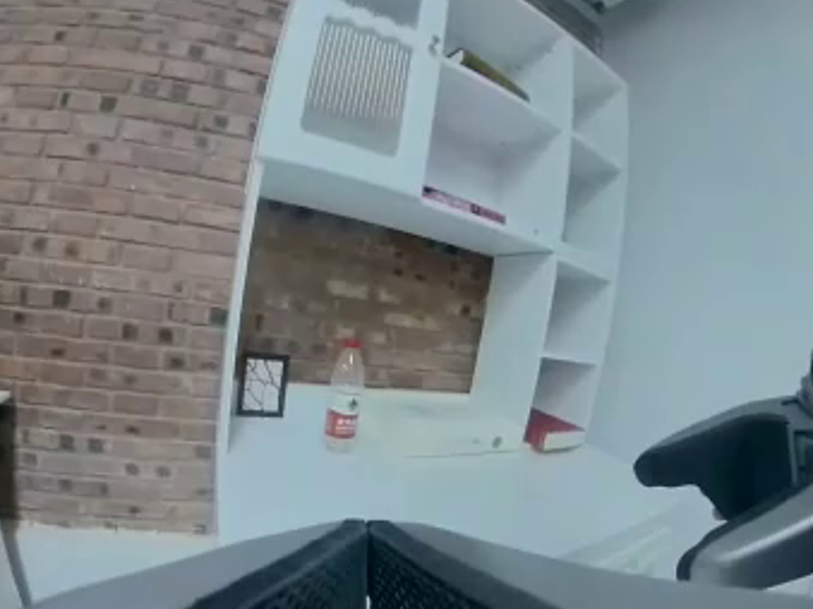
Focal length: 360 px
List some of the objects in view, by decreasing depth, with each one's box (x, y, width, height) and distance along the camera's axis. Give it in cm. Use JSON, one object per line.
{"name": "red book", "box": [525, 410, 60, 43], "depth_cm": 84.6}
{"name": "plastic bottle", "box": [324, 338, 41, 113], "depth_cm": 68.0}
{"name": "white desk", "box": [218, 384, 461, 172], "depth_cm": 56.9}

